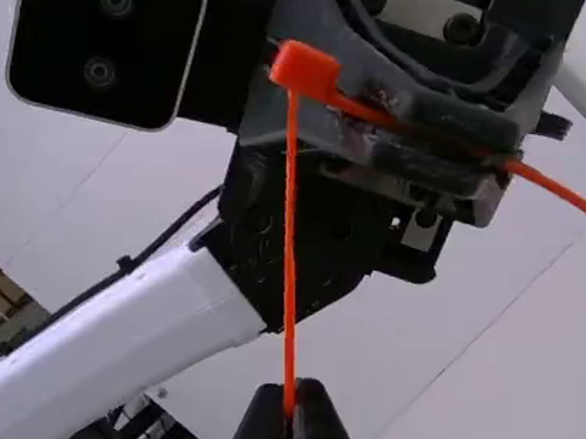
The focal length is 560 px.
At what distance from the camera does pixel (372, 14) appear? 12.5 cm.
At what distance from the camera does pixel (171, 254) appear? 26.2 cm.
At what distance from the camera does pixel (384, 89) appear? 7.4 cm.
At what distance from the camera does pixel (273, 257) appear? 23.9 cm.
